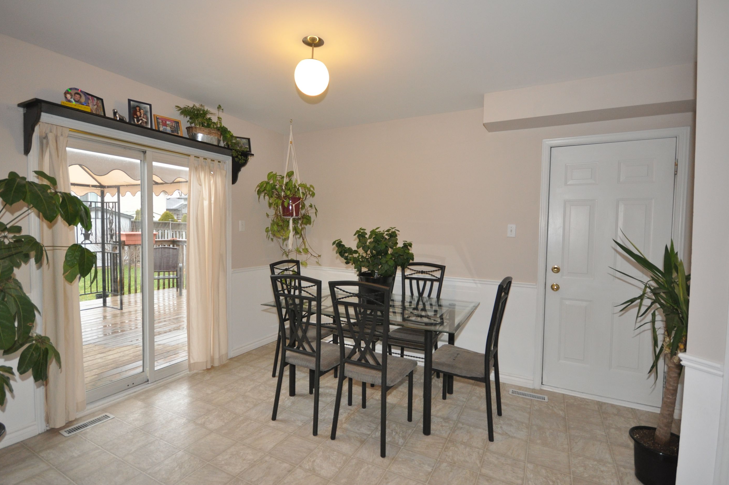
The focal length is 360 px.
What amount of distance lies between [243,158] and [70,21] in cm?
178

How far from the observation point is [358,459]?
2198 millimetres

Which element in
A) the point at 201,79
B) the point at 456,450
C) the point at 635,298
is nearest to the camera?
the point at 635,298

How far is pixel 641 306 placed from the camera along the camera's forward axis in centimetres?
279

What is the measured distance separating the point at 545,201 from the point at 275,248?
2.99 meters

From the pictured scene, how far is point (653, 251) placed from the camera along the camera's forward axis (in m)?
2.87

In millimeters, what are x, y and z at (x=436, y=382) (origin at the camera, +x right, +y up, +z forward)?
(654, -1272, 3322)

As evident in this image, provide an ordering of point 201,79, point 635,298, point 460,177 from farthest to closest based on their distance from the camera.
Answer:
1. point 460,177
2. point 201,79
3. point 635,298

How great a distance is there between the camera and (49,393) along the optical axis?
2403 mm

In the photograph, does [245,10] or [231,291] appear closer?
[245,10]

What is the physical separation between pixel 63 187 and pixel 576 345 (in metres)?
4.10

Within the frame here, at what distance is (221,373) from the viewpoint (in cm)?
343

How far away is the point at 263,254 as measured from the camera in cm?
426

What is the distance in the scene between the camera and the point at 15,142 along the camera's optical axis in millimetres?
2272

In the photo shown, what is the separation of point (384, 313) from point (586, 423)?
5.95 ft

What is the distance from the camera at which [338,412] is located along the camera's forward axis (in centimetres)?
234

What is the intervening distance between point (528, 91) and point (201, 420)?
3.56 meters

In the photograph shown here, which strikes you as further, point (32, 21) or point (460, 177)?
point (460, 177)

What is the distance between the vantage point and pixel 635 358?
9.60ft

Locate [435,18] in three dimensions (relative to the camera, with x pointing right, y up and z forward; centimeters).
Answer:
(39, 125, 202)

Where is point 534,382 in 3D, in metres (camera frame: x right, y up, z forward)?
(1.50, -1.24, 3.24)

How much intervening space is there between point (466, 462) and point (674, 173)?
8.52 feet

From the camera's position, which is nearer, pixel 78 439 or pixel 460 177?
pixel 78 439
